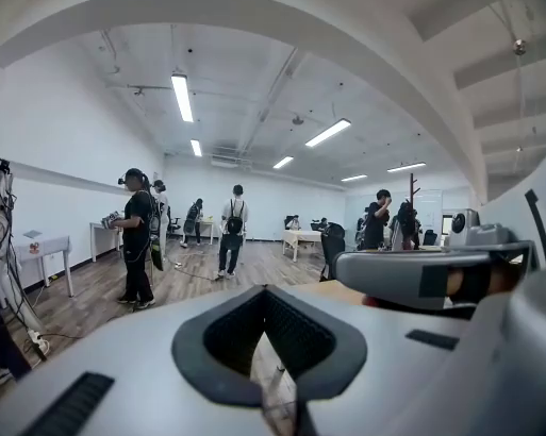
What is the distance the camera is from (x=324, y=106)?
9.035 feet

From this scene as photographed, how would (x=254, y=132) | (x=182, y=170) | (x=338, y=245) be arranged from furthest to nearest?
(x=182, y=170), (x=254, y=132), (x=338, y=245)

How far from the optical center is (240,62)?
171.2 cm

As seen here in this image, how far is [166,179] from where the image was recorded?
4730 mm

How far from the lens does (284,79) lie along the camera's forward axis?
6.756 ft

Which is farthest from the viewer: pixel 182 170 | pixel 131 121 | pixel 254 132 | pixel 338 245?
pixel 182 170

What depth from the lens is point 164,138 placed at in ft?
12.513

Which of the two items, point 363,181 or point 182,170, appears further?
point 363,181

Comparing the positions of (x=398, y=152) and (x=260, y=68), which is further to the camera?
(x=398, y=152)

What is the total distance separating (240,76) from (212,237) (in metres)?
4.752

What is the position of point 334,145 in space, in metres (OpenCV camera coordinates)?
(1.845, -2.135, 4.320)

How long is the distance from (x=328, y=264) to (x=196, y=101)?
144.84 inches

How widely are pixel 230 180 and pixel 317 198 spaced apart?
351.4cm

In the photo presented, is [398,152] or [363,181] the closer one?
[398,152]

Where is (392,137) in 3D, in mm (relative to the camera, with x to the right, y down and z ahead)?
(3154, -2055, 3392)

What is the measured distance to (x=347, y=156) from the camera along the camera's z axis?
16.343ft

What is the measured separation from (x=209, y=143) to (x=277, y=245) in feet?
14.382

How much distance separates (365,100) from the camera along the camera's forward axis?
234.2cm

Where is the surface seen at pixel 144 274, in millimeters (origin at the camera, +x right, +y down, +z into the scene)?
(-1466, 679, 1477)

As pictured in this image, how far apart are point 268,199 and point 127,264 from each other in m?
5.027

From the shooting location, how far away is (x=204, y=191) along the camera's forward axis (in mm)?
5296

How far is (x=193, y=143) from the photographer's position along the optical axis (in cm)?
341.1

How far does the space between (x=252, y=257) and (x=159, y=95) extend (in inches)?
167.80
